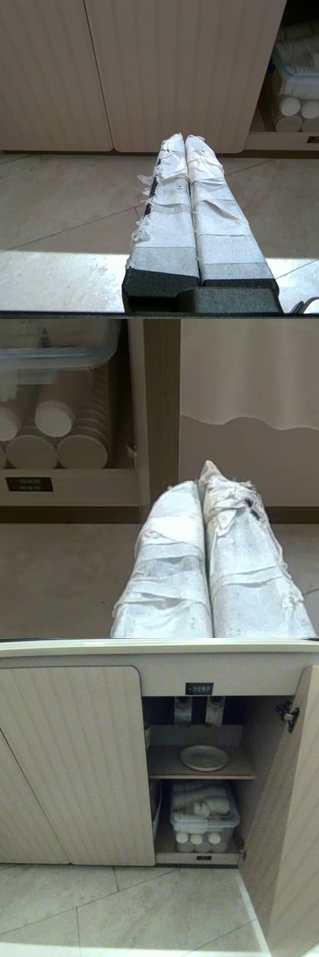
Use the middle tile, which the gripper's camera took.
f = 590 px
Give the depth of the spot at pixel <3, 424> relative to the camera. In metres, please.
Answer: Approximately 0.873 m
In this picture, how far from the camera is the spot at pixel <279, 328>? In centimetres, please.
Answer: Approximately 68.6 cm
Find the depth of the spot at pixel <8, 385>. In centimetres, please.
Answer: Approximately 80.8 cm
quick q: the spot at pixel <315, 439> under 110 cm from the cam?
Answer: Yes
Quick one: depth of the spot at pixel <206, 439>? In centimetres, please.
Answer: Approximately 82.3 cm
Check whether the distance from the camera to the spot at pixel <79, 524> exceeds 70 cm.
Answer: Yes
